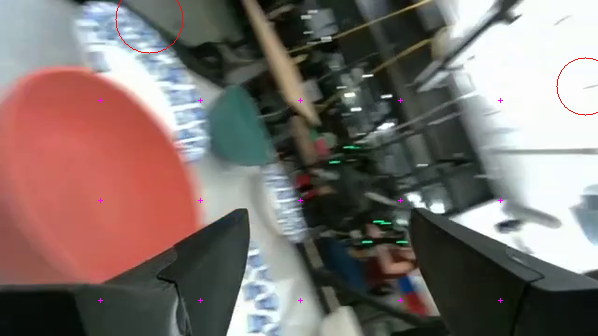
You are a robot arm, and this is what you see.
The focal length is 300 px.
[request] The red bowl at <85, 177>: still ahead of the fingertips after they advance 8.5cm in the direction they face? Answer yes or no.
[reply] yes
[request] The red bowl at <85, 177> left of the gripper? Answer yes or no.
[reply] yes
